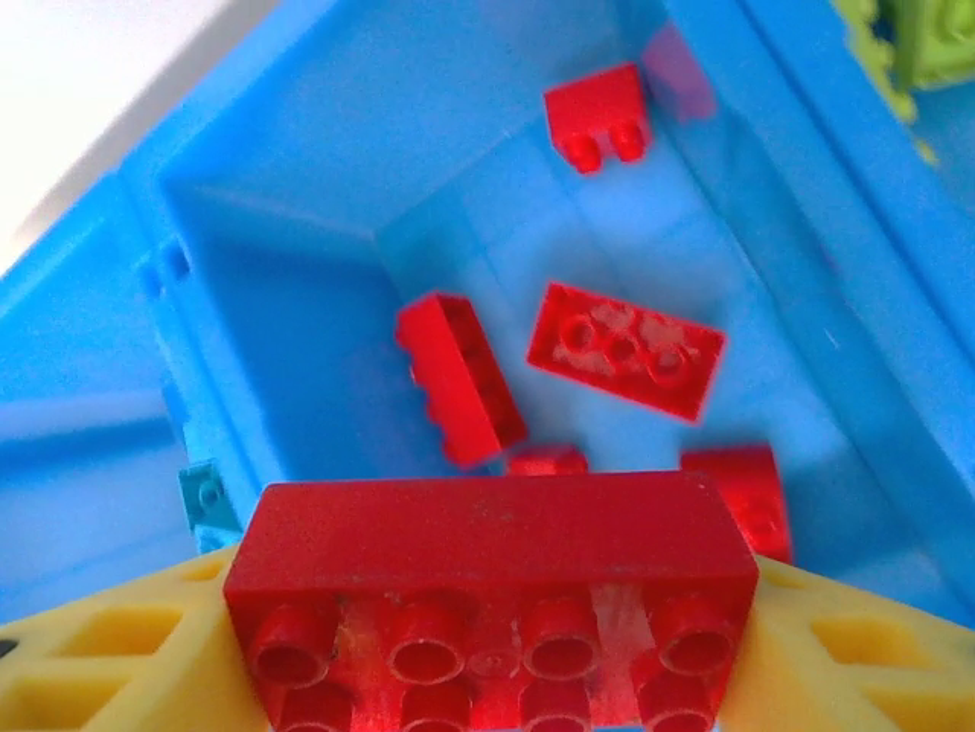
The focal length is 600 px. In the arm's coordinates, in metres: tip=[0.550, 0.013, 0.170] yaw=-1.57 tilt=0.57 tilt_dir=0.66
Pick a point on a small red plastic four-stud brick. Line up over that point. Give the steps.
Small red plastic four-stud brick: pixel (597, 113)
Going straight down, the gripper lands at: (493, 580)
Gap right in the picture: about -0.007 m (measured parallel to the ground, though from here the point appears right of the landing spot)
Gap up in the picture: about 0.115 m
Picture right, in the arm's axes = (cos(yaw), sin(yaw)) = (cos(-1.57), sin(-1.57)) = (0.001, -1.000)
Picture up, in the arm's axes = (-sin(yaw), cos(yaw)) = (1.000, 0.001)
Move = gap right * picture right + gap up * picture up = -0.007 * (0.001, -1.000) + 0.115 * (1.000, 0.001) = (0.115, 0.007) m
Goal = tip + move = (0.550, 0.013) + (0.115, 0.007) = (0.665, 0.020) m
Length of the move = sqrt(0.115^2 + 0.007^2) = 0.115 m
Lined up before moving (within 0.02 m)? 0.115 >= 0.02, so no
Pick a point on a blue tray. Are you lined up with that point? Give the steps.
Blue tray: pixel (360, 163)
Going straight down, the gripper lands at: (493, 580)
Gap right in the picture: about -0.083 m
Gap up in the picture: about 0.099 m
Picture right, in the arm's axes = (cos(yaw), sin(yaw)) = (cos(-1.57), sin(-1.57)) = (0.001, -1.000)
Picture up, in the arm's axes = (-sin(yaw), cos(yaw)) = (1.000, 0.001)
Move = gap right * picture right + gap up * picture up = -0.083 * (0.001, -1.000) + 0.099 * (1.000, 0.001) = (0.099, 0.083) m
Goal = tip + move = (0.550, 0.013) + (0.099, 0.083) = (0.649, 0.096) m
Length of the move = sqrt(0.099^2 + 0.083^2) = 0.129 m
Lined up (within 0.02 m)? 0.129 >= 0.02, so no
